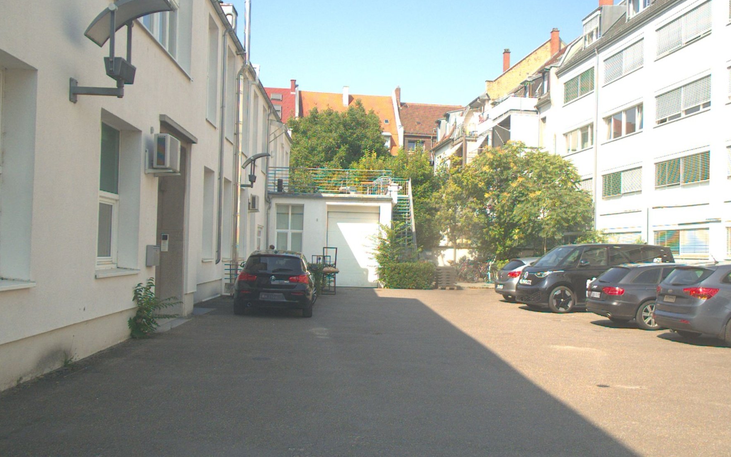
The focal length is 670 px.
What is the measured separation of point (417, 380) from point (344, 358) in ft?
6.02

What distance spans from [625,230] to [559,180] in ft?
14.8

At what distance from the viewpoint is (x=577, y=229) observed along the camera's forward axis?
1574 inches

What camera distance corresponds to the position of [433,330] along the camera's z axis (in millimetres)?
13120

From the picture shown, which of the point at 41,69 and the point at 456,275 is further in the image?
the point at 456,275

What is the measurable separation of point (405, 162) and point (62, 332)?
36020 mm

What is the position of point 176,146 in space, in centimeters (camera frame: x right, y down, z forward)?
(-310, -128, 1106)

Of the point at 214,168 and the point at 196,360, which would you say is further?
the point at 214,168

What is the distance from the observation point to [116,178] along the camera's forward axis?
416 inches

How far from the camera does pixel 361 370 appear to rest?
8.43 m

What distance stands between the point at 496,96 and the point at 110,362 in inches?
2046

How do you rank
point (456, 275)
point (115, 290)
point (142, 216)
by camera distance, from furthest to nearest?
point (456, 275)
point (142, 216)
point (115, 290)

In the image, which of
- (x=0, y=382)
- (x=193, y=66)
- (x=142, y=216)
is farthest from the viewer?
(x=193, y=66)

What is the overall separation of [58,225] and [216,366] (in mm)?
2432

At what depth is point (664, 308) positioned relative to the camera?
12.8 m

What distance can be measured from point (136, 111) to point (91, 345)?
11.4 ft

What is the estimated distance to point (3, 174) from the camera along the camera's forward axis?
276 inches

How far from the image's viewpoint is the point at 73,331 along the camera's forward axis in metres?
8.11

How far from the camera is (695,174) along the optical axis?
32.4 m

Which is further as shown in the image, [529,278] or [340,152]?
[340,152]

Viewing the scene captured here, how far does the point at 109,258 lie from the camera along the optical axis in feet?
33.9

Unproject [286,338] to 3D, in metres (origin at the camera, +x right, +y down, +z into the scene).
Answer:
(-1.34, 1.78, 11.35)

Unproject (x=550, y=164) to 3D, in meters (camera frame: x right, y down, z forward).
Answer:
(10.23, -3.36, 36.94)
